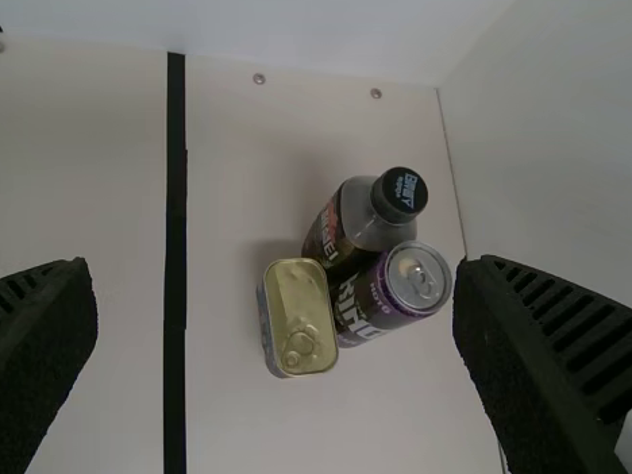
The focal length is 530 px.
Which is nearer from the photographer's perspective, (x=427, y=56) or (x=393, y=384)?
(x=393, y=384)

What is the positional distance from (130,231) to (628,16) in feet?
1.457

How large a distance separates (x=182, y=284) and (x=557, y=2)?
1.375 ft

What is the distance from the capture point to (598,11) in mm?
427

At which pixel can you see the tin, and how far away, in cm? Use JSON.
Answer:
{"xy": [297, 318], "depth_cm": 45.1}

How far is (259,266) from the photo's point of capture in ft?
1.662

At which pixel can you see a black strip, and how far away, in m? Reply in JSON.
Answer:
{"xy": [174, 322], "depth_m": 0.464}

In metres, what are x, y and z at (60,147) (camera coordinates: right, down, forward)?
(-0.236, -0.082, 0.486)

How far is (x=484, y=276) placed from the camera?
103 millimetres

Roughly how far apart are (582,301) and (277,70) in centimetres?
54.5

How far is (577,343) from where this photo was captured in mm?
82

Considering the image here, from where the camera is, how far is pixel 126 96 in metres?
0.524

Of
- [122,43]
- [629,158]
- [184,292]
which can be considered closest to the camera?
[629,158]

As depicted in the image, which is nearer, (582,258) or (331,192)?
(582,258)

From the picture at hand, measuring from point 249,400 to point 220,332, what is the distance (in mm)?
64

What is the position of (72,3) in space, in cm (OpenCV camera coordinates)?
(-22.4, -21.5, 48.3)

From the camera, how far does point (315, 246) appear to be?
47.4 centimetres

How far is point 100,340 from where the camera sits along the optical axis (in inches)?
17.30

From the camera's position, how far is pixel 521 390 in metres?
0.081
